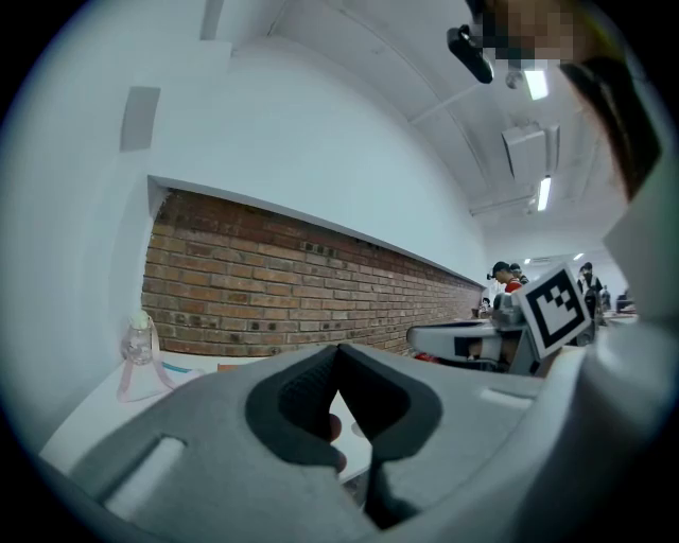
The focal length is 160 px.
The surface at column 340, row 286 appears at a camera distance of 925 mm.
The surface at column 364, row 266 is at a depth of 1044 mm.
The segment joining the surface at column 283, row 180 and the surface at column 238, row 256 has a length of 384 mm.
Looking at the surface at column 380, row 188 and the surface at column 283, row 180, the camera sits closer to the surface at column 283, row 180.
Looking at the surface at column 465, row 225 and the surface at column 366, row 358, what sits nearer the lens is the surface at column 366, row 358.
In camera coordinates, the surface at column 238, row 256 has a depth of 635 mm.
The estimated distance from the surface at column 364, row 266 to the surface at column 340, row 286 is 233 mm.
